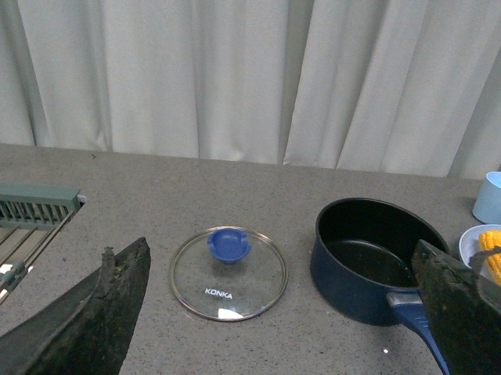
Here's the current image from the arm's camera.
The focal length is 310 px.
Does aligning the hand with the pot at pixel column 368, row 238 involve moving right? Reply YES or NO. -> YES.
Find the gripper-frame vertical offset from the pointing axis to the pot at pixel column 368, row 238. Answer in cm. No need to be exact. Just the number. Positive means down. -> 25
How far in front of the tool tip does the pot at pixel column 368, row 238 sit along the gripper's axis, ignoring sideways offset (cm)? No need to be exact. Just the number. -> 32
